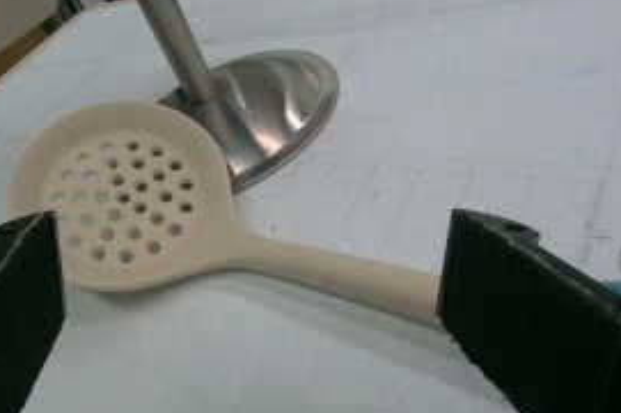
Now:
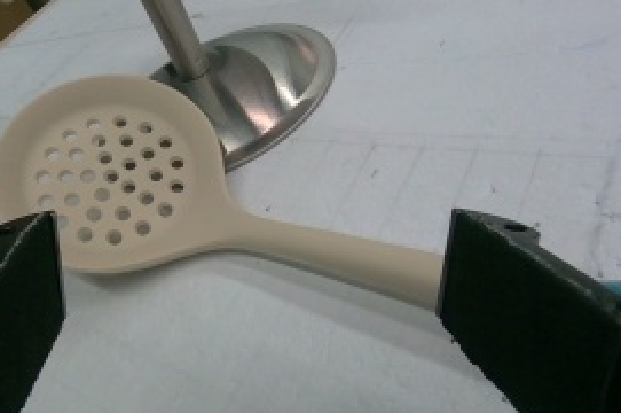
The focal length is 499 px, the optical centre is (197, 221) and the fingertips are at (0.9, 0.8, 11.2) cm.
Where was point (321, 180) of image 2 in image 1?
[325, 201]
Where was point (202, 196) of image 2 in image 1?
[210, 216]
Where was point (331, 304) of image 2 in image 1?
[333, 321]
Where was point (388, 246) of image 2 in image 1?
[387, 266]
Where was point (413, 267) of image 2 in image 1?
[412, 286]
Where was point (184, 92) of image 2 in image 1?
[193, 117]
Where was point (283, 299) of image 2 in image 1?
[287, 316]
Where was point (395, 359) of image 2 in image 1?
[394, 375]
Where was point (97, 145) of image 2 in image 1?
[110, 168]
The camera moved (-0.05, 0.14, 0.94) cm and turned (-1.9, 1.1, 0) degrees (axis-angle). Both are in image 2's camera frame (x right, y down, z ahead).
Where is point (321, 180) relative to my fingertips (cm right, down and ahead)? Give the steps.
Match in image 1: (325, 201)
Lens distortion: small
With the camera's turn undone = (325, 201) rotated by (1.9, -1.1, 0) degrees = (315, 185)
Shift in x = 315 - 321 = -6 px, too small to triangulate
Depth ≈ 20.2 cm
Right of the camera = (x - centre x) × depth / focal length = (321 - 197) × 20.2 / 499 = 5.0 cm
Down from the camera = (y - centre y) × depth / focal length = (180 - 221) × 20.2 / 499 = -1.7 cm
From the fingertips = (right, down, depth) - fingertips = (5.0, -1.7, 20.2) - (0.9, 0.8, 11.2) = (4.1, -2.5, 9.0) cm
Would closing now pinch that exact spot? no
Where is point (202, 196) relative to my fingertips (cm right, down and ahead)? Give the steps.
Match in image 1: (210, 216)
Lens distortion: small
With the camera's turn undone = (210, 216) rotated by (1.9, -1.1, 0) degrees = (200, 199)
Shift in y = 199 - 196 = 3 px, too small to triangulate
Depth ≈ 21.5 cm
Right of the camera = (x - centre x) × depth / focal length = (202 - 197) × 21.5 / 499 = 0.2 cm
Down from the camera = (y - centre y) × depth / focal length = (196 - 221) × 21.5 / 499 = -1.1 cm
From the fingertips = (right, down, depth) - fingertips = (0.2, -1.1, 21.5) - (0.9, 0.8, 11.2) = (-0.7, -1.9, 10.3) cm
Would closing now pinch that exact spot? no
